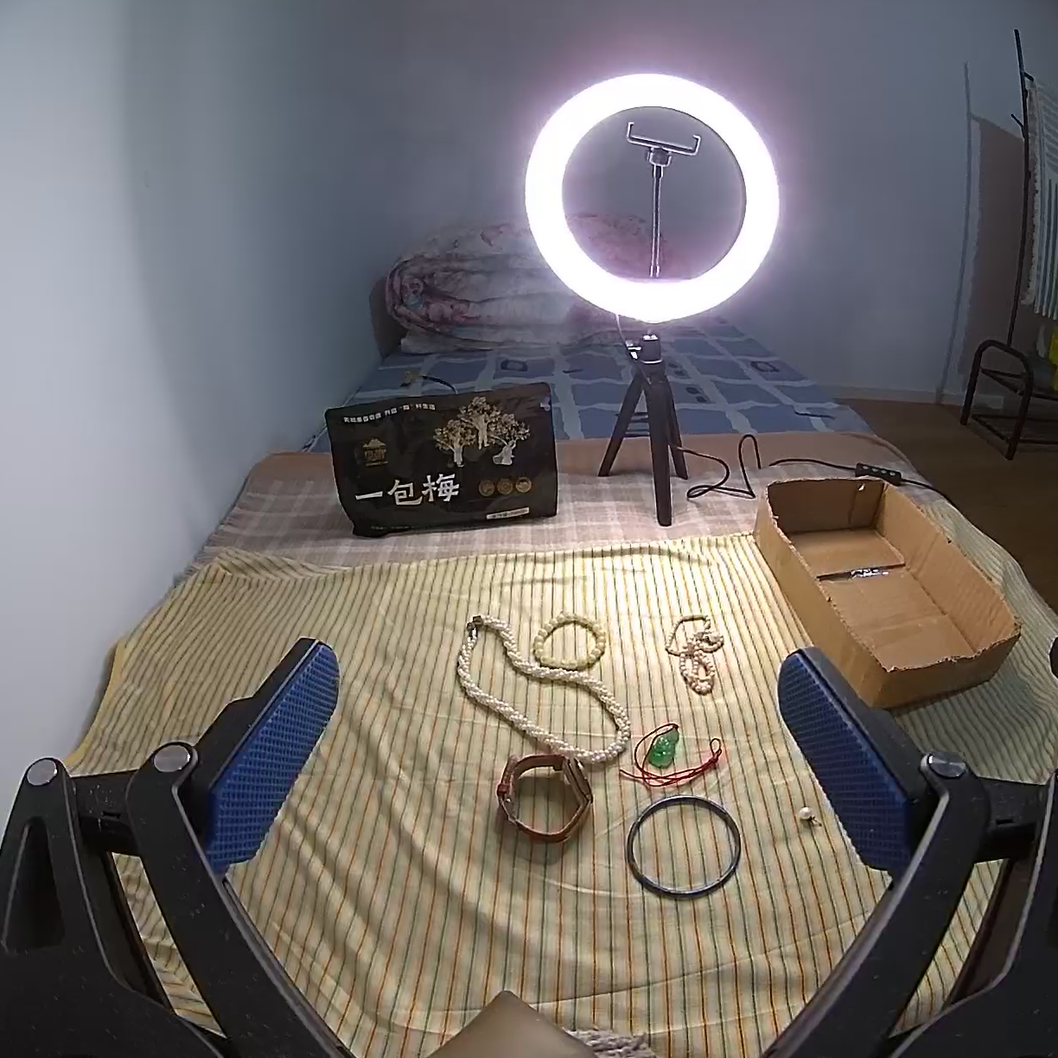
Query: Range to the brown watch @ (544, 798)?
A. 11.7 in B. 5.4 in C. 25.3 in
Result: A
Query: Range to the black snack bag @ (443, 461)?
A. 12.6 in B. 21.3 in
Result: B
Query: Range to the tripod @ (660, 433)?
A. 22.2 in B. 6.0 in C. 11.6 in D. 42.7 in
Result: A
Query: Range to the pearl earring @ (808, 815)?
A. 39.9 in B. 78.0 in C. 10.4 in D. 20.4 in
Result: C
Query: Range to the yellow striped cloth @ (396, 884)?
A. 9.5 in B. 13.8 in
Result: A
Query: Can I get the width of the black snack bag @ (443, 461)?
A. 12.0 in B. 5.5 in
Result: B
